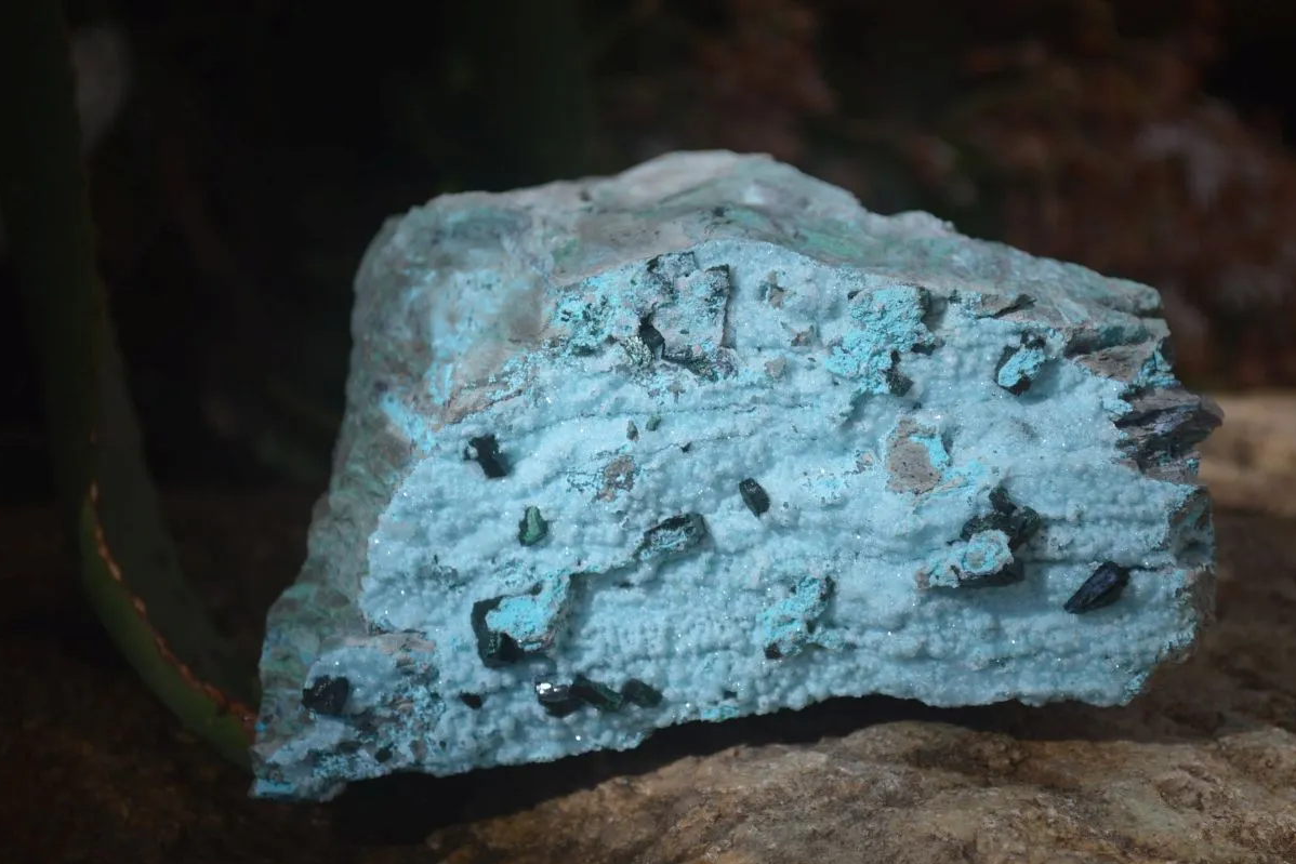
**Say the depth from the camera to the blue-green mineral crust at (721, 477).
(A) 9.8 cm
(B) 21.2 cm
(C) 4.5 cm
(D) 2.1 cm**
(B) 21.2 cm

